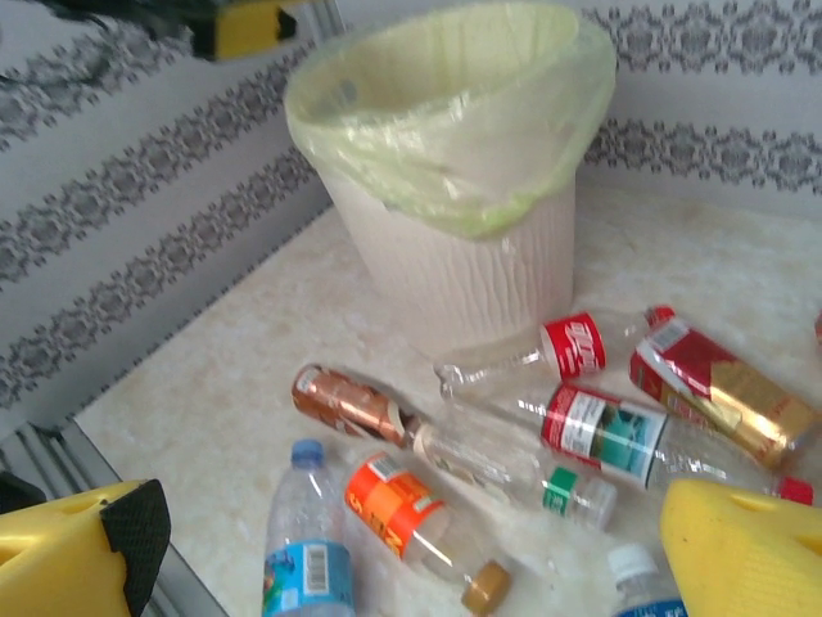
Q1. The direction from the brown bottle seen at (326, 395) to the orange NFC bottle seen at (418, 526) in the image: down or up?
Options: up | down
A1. down

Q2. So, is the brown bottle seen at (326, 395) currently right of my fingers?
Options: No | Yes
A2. No

